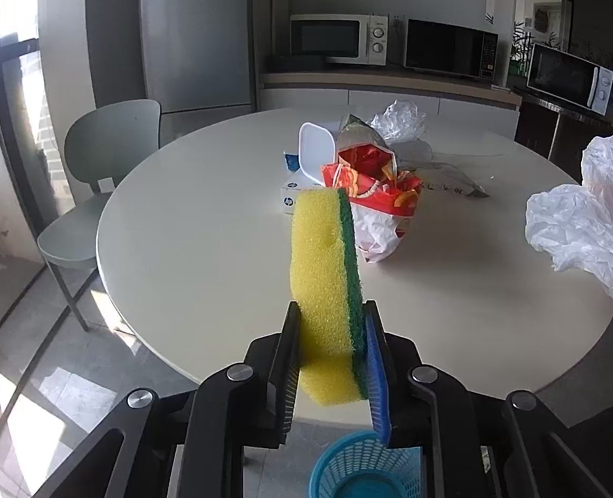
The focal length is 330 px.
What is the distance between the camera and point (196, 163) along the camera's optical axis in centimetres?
48.9

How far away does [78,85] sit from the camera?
107.9 centimetres

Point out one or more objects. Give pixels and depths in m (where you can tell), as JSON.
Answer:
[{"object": "blue mesh basket", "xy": [366, 495]}, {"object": "small box", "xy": [292, 196]}, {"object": "grey chair", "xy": [97, 180], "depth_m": 1.024}, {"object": "white tub", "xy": [316, 150], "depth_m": 0.325}, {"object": "round white table", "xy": [198, 233], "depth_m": 0.328}]

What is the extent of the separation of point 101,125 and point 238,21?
0.656 m

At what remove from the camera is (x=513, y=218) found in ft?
1.091

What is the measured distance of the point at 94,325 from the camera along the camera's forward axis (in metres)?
1.118

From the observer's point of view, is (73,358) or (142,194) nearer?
(142,194)

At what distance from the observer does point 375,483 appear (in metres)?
0.680

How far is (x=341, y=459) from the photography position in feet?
1.988

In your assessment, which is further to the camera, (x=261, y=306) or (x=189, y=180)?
(x=189, y=180)

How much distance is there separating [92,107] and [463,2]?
77.91 inches

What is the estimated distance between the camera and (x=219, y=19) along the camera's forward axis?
1.043 meters

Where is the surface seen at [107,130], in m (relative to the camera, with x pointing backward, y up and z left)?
(-0.953, 0.406, 0.712)

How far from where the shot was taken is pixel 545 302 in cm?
22.5

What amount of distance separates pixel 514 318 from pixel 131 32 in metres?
1.680

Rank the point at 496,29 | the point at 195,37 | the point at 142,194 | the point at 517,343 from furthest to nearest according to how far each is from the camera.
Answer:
the point at 496,29 > the point at 195,37 > the point at 142,194 > the point at 517,343

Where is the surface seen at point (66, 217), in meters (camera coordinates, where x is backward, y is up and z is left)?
(-0.926, 0.097, 0.847)

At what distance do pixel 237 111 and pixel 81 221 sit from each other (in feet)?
2.530
